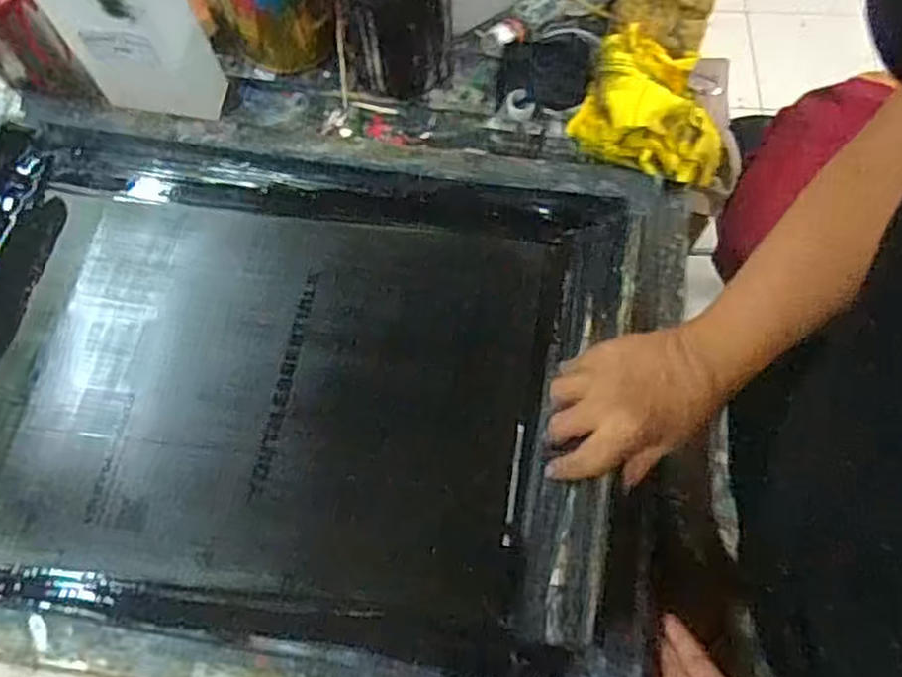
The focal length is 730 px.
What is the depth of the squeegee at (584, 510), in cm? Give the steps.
Endpoints: (595, 224), (553, 646)
Physical span ≈ 33.6 cm
Span in the image = √((595 − 553)² + (646 − 224)²) = 424 px
Distance = focal length × physical span ÷ span in the image = 730 × 33.6 ÷ 424 = 57.8 cm
